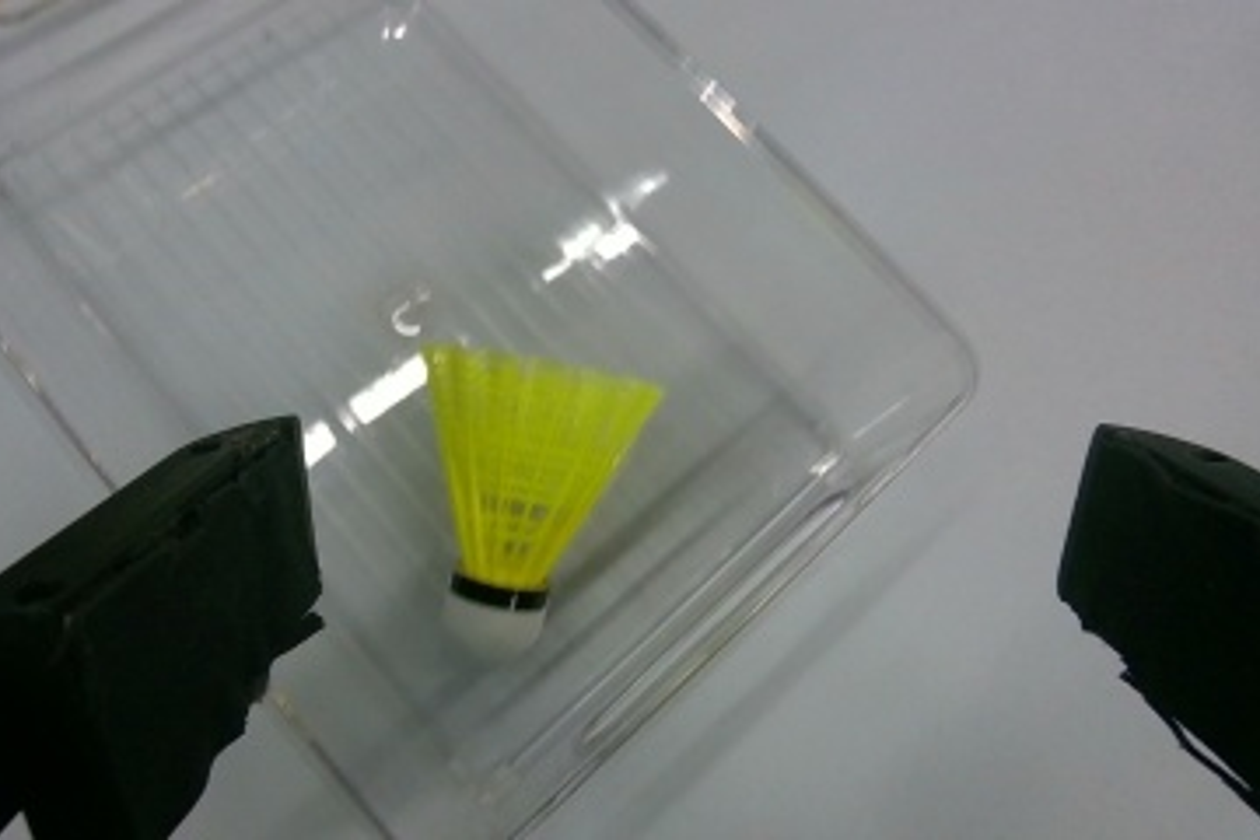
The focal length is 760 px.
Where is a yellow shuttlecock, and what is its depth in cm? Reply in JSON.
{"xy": [540, 421], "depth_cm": 21.4}
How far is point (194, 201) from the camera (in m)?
0.243
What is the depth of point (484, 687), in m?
0.214
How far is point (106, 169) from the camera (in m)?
0.242
